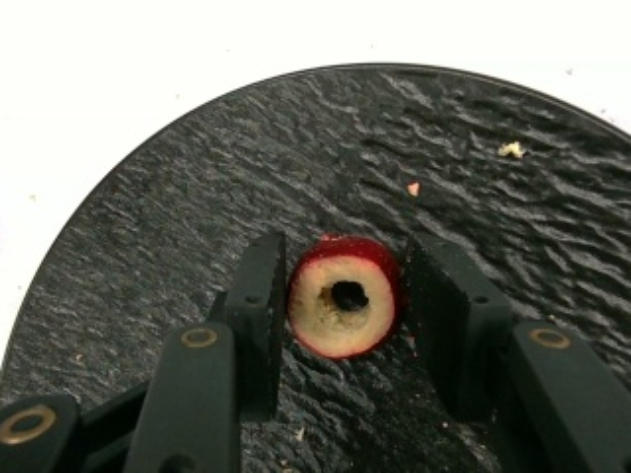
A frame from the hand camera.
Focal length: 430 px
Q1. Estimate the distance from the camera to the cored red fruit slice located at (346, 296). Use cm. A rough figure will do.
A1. 9

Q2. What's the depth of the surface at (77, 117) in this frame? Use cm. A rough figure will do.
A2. 16

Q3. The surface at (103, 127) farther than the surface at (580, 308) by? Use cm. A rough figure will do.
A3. 5

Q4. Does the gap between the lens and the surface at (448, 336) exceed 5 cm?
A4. Yes

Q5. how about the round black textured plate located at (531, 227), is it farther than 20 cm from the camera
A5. No

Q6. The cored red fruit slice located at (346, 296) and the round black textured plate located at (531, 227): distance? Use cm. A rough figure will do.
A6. 5

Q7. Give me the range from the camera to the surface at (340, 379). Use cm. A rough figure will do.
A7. 12

